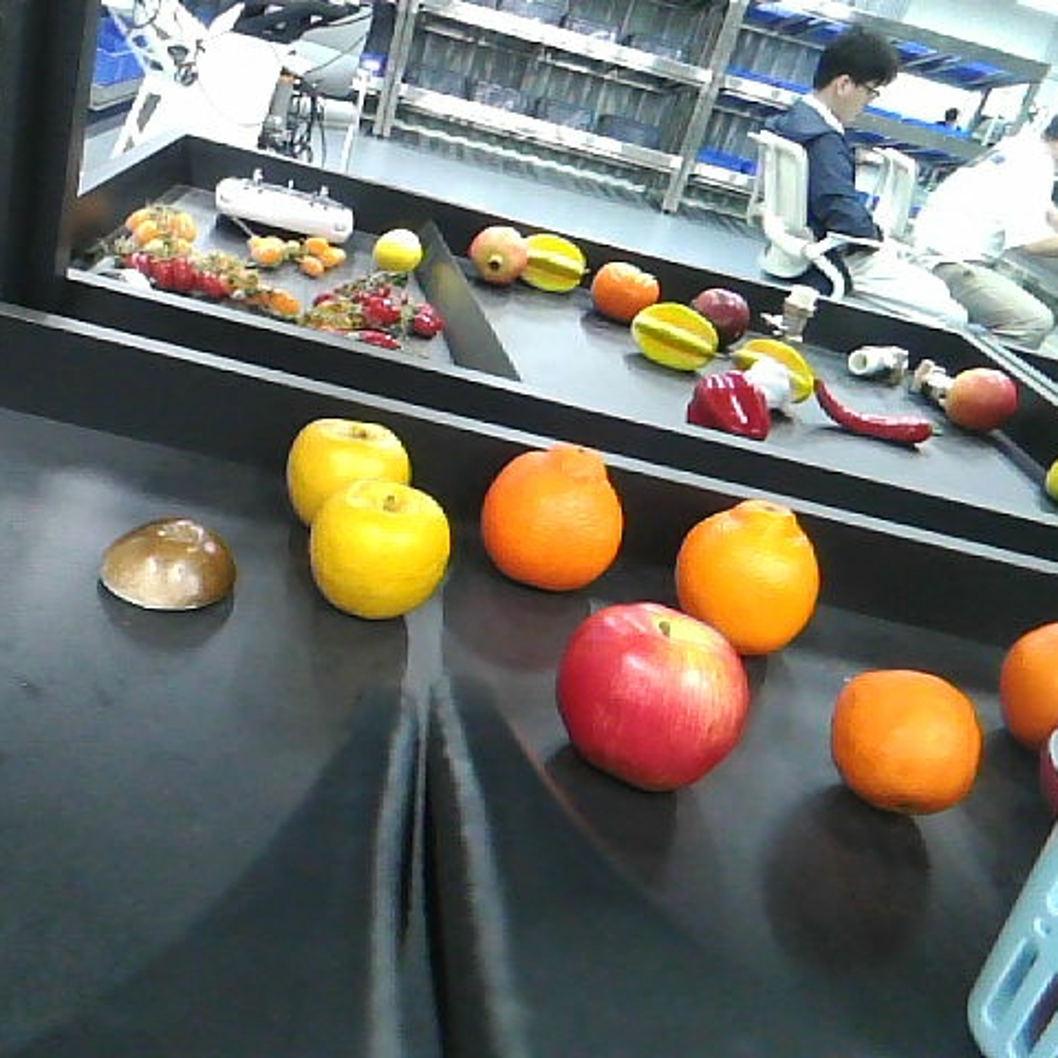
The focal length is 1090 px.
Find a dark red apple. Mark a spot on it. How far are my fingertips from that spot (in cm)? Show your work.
Where the fingertips would meet: at (427, 757), depth ≈ 12.0 cm
Dark red apple: at (981, 402), depth ≈ 132.7 cm
Ahead = object depth − fingertip depth = 132.7 − 12.0 = 120.7 cm
Right of the fingertips ≈ 67.3 cm
Down from the fingertips ≈ -13.1 cm
Straight-line distance = √(ahead² + right² + down²) = √(120.7² + 67.3² + (-13.1)²) = 138.8 cm
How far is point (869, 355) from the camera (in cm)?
146.3
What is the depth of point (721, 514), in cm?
72.8
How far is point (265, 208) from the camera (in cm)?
132.4
